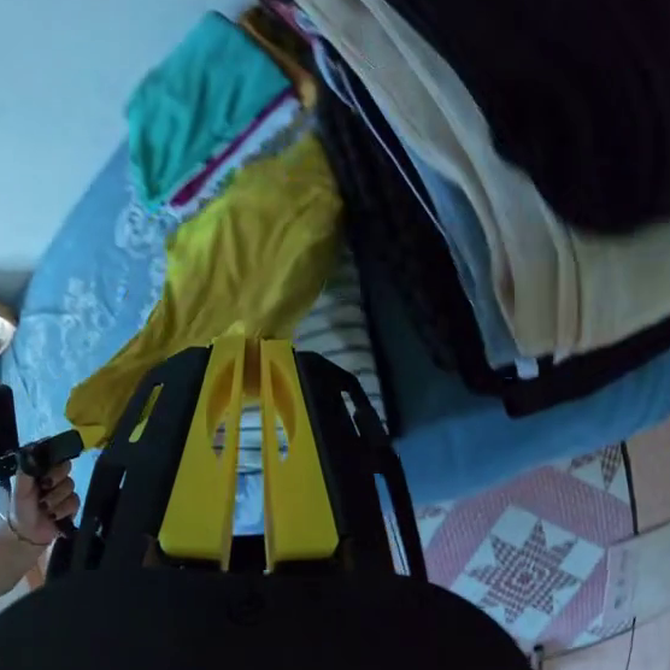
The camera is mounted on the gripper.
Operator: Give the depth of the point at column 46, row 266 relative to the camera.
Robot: 39.4 inches
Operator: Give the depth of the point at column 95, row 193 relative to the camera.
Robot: 33.7 inches
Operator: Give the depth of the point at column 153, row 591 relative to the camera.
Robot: 1.5 inches
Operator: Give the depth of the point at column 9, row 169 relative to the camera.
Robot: 25.8 inches
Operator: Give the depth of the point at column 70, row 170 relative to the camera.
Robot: 31.7 inches
